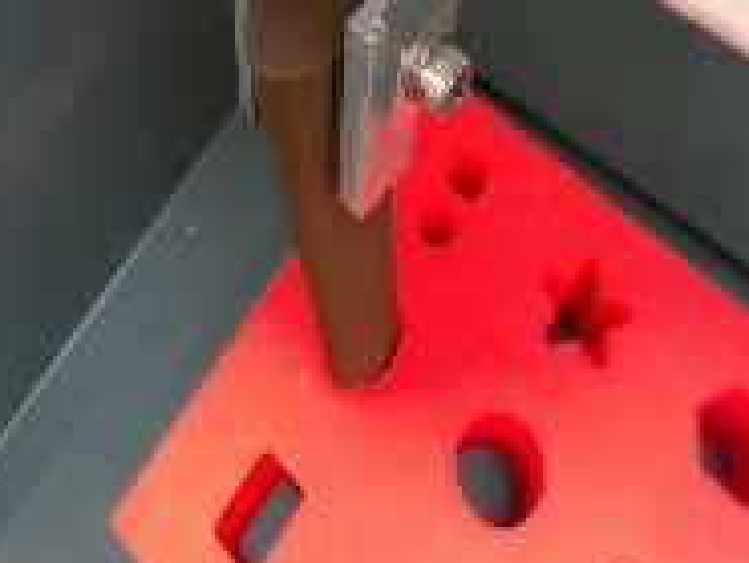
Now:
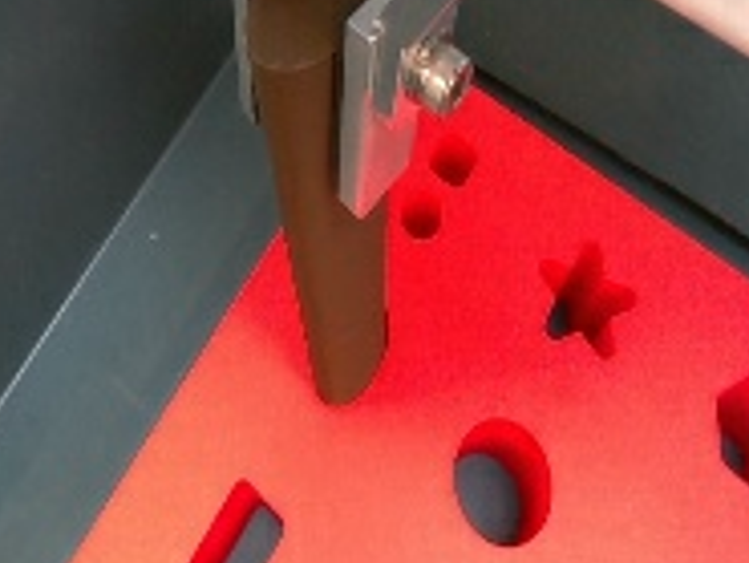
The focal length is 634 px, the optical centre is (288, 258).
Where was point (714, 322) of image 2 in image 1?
[701, 339]
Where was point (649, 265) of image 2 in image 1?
[644, 284]
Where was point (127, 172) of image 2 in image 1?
[170, 168]
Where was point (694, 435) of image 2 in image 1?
[676, 440]
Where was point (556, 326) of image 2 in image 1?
[556, 334]
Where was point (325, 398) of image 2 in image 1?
[339, 384]
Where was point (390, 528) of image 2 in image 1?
[397, 503]
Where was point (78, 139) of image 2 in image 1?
[128, 137]
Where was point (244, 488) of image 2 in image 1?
[268, 459]
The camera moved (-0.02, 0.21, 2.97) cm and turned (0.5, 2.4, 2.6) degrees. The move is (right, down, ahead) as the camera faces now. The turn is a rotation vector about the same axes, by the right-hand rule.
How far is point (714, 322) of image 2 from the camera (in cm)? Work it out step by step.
In image 1: (701, 339)
Lens distortion: small, but non-square pixels can throw off triangulation
Estimated depth ≈ 24.1 cm
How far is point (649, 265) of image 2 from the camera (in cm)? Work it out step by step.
In image 1: (644, 284)
Lens distortion: small
Without the rotation = (644, 284) rotated by (-0.5, -2.4, -2.6) degrees = (611, 274)
Parallax in x = 611 - 649 = -38 px
Pixels from centre = 611 - 288 = 323 px
Depth = (focal length · move right - pixels from centre · move ahead) / parallax = (634 · (-0.02) - 323 · 2.97) / (-38) = (-12.68 - 959.31) / (-38) = -971.99 / (-38) = 25.6 cm
